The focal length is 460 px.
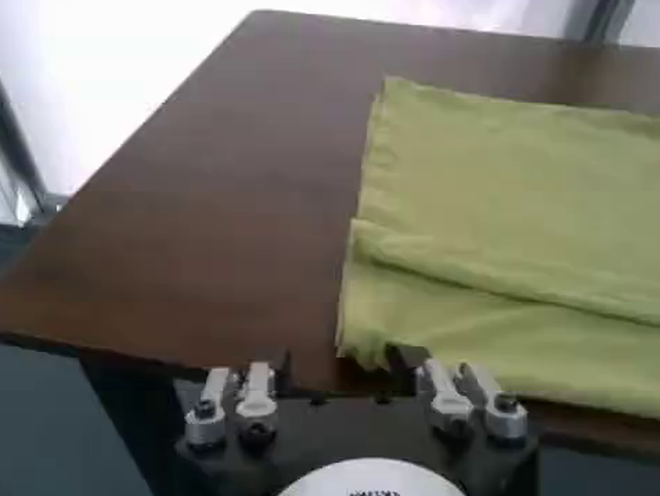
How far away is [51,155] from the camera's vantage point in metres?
1.176

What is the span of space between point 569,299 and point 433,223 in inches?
3.91

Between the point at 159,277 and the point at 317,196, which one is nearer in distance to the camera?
the point at 159,277

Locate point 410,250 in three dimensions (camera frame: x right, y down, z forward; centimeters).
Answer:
(5.0, 0.1, 28.9)

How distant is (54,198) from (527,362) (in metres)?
1.365

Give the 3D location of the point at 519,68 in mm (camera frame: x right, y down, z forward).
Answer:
(225, -213, 545)

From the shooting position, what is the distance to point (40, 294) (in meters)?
0.271

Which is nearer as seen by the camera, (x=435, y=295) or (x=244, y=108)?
(x=435, y=295)

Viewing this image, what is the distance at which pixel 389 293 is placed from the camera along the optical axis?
27.5 centimetres

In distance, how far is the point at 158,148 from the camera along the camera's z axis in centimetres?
39.7

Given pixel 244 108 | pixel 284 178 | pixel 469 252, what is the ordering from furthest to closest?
pixel 244 108, pixel 284 178, pixel 469 252

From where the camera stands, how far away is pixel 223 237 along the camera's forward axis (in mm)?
316

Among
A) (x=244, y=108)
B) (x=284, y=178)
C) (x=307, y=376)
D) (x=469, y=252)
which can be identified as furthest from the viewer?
(x=244, y=108)

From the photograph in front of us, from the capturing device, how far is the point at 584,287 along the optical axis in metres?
0.273

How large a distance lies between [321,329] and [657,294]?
0.200 meters

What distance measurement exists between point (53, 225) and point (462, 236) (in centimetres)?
28.6

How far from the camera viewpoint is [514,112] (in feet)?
1.465

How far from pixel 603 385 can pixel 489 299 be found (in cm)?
7.3

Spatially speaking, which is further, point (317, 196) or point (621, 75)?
point (621, 75)

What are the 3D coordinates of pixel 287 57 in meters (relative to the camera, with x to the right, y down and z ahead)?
(-0.053, -0.234, 0.559)

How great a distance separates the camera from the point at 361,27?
645mm

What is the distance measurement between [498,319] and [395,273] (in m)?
0.066

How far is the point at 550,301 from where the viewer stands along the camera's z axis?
26.8 cm
